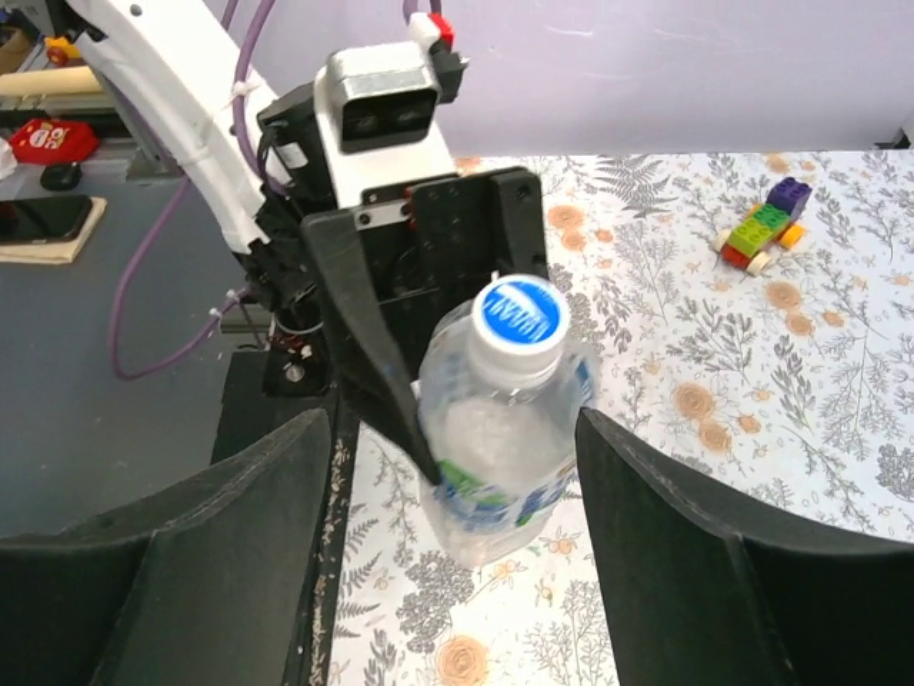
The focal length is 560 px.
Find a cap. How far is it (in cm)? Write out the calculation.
Pixel: (519, 329)
Edges: (513, 387), (524, 275)
Apparent span = sqrt((524 - 513)^2 + (387 - 275)^2) = 113 px
Physical span: about 3.5 cm
Distance from the camera = focal length * physical span / apparent span = 560 * 3.5 / 113 = 17.3 cm
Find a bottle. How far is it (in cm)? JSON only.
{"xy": [506, 386], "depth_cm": 17.6}
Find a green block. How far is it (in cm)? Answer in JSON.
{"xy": [750, 236], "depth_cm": 61.3}
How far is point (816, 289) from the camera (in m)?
0.627
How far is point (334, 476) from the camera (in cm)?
55.1
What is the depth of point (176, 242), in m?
0.716
